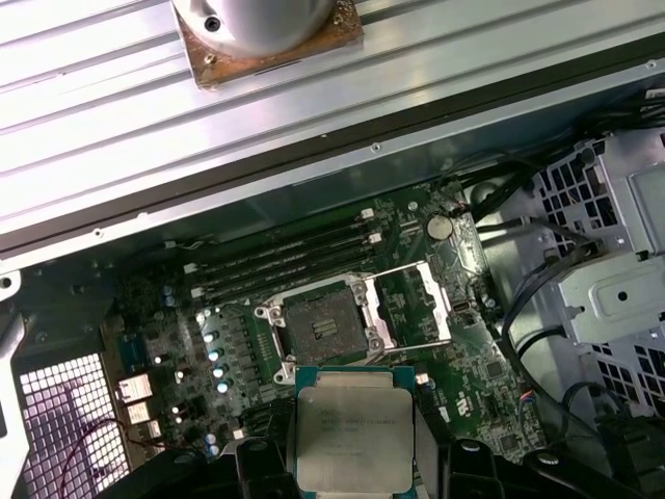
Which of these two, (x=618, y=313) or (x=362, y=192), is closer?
(x=618, y=313)

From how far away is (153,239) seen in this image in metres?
0.27

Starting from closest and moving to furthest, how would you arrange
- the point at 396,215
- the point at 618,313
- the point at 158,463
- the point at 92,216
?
the point at 158,463
the point at 92,216
the point at 618,313
the point at 396,215

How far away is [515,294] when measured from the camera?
285 millimetres

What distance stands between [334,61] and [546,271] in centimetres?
25.3

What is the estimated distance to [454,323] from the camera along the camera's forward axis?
33.5cm

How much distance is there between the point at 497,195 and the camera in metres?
0.35

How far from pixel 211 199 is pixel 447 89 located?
0.26 metres

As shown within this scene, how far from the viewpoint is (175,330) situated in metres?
0.34

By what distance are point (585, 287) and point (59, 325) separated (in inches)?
12.63

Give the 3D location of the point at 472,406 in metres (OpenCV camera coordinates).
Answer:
(0.114, 0.123, 0.329)

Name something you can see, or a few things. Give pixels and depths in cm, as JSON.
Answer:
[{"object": "chip", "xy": [352, 432], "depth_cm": 15.1}, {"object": "motherboard", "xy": [469, 365], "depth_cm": 33.2}, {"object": "cpu cover", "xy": [445, 306], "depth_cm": 28.4}]

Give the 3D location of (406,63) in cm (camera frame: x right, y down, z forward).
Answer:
(6.9, -17.0, 36.8)

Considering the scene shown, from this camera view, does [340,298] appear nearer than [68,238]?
No

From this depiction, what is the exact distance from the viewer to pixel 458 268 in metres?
0.34

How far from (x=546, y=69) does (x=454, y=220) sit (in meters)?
0.16

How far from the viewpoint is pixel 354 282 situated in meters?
0.33

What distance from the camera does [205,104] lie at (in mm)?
370
